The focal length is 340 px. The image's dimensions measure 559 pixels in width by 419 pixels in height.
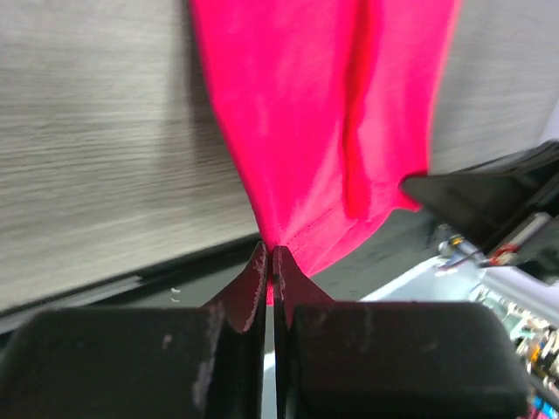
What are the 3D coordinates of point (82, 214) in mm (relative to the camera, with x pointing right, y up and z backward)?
(-85, -1, -146)

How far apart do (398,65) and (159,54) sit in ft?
0.536

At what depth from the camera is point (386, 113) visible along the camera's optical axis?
0.243 m

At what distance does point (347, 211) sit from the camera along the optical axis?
9.97 inches

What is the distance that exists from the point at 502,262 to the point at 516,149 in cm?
35.9

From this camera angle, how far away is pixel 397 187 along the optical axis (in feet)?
0.933

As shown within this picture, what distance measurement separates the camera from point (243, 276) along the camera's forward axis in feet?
0.352

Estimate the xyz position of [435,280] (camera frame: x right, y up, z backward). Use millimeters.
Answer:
(237, -106, -521)

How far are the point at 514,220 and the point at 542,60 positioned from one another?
12.35 inches

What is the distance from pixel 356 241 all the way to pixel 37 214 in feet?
0.699

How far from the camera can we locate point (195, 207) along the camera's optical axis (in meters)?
0.182

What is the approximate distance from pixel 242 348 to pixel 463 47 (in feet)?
1.099

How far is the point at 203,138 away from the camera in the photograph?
0.169 meters

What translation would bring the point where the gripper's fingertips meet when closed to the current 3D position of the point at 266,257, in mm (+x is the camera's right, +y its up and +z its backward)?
(-2, -1, 6)

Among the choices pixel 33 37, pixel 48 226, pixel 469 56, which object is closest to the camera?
pixel 33 37

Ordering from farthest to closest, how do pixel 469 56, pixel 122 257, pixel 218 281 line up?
pixel 469 56 > pixel 218 281 > pixel 122 257

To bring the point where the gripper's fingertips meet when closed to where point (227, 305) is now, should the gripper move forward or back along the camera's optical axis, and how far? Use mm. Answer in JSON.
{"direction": "back", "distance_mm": 66}

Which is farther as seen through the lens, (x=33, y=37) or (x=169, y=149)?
(x=169, y=149)

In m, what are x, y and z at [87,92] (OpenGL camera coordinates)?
(-0.073, 0.045, -0.128)

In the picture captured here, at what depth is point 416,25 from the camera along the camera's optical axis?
0.226 metres

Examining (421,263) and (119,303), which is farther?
(421,263)

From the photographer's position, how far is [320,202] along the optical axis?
0.735ft

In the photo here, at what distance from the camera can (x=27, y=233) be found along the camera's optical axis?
0.444 feet

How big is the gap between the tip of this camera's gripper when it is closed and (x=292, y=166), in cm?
6.7

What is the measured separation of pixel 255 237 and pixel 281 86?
9.5 centimetres

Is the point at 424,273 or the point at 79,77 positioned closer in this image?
the point at 79,77

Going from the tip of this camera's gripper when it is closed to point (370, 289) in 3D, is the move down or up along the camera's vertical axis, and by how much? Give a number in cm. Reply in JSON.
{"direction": "down", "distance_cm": 6.7}
